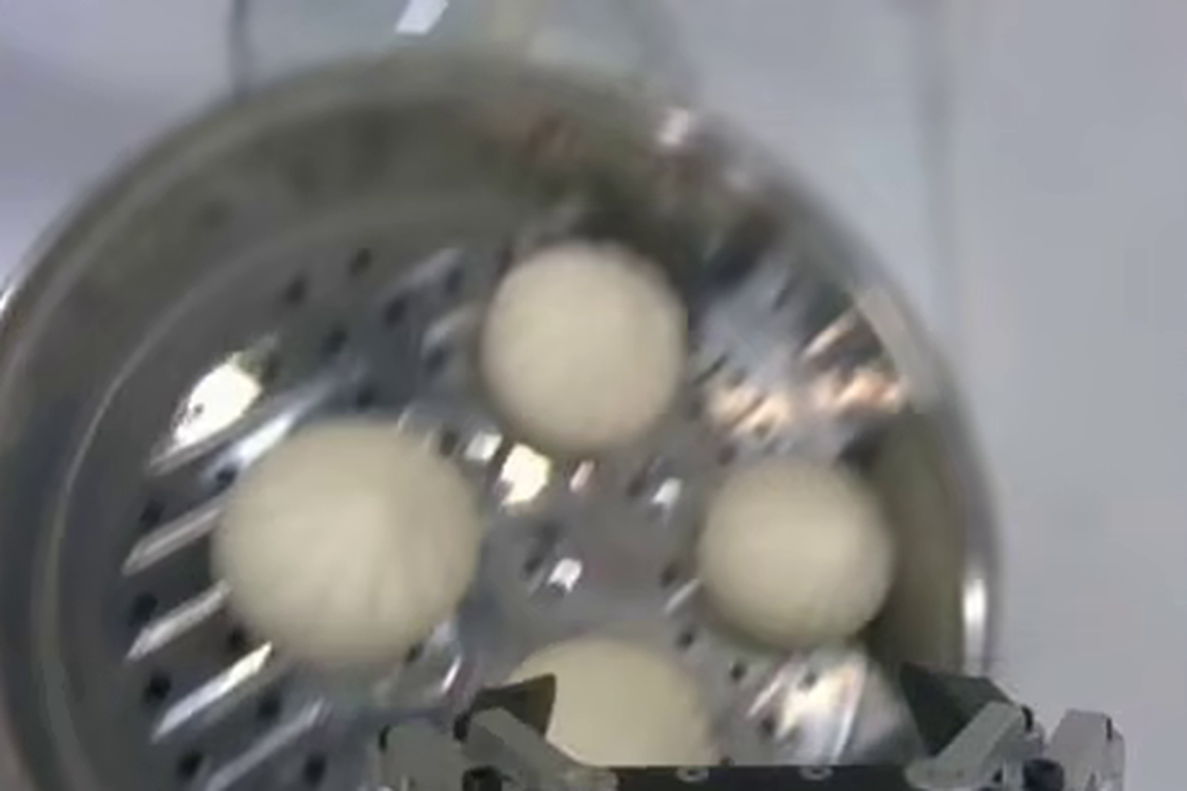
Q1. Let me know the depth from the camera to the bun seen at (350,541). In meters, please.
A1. 0.234 m

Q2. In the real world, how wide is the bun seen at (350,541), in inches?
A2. 2.8 in

